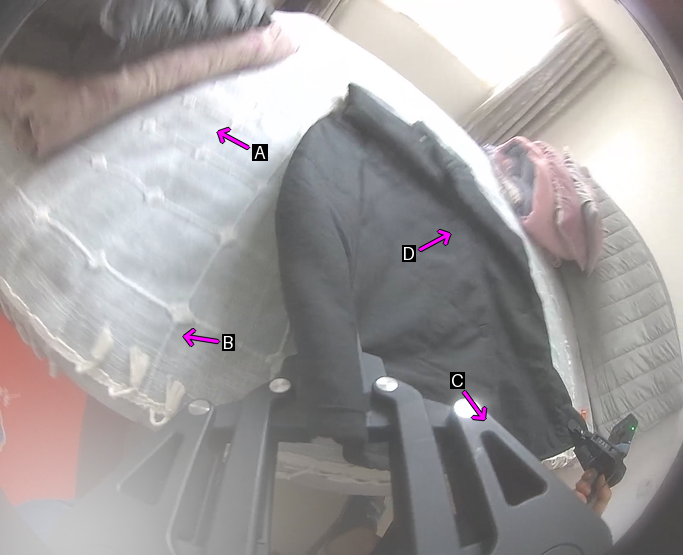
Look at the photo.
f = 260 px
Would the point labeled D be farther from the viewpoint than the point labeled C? Yes
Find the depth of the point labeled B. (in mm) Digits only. 145
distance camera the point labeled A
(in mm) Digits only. 244
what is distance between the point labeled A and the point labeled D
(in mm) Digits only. 343
